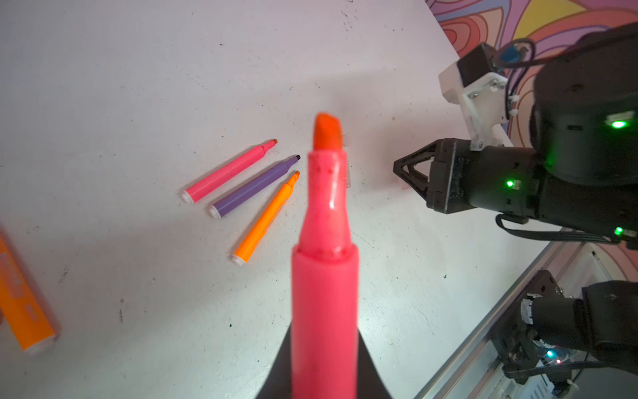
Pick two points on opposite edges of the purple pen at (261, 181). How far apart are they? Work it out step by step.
True size: about 12.1 cm
Edge pixels: (211, 215), (299, 156)
Size in pixels = sqrt((299 - 211)^2 + (215 - 156)^2) = 106 px
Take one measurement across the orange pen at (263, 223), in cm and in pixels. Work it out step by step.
True size: about 11.9 cm
Edge pixels: (236, 263), (299, 173)
Size in pixels = sqrt((299 - 236)^2 + (263 - 173)^2) = 110 px
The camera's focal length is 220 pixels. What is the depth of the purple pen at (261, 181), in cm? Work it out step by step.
Distance = focal length * true size / size in pixels = 220 * 12.1 / 106 = 25.1 cm
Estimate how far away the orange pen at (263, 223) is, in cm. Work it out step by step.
Distance = focal length * true size / size in pixels = 220 * 11.9 / 110 = 23.8 cm
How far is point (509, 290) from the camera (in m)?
0.364
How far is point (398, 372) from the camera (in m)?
0.258
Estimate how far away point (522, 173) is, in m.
0.179
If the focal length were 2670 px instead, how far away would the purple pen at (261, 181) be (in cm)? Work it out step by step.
Distance = focal length * true size / size in pixels = 2670 * 12.1 / 106 = 304.8 cm
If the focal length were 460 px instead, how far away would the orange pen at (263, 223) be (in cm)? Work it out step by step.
Distance = focal length * true size / size in pixels = 460 * 11.9 / 110 = 49.8 cm
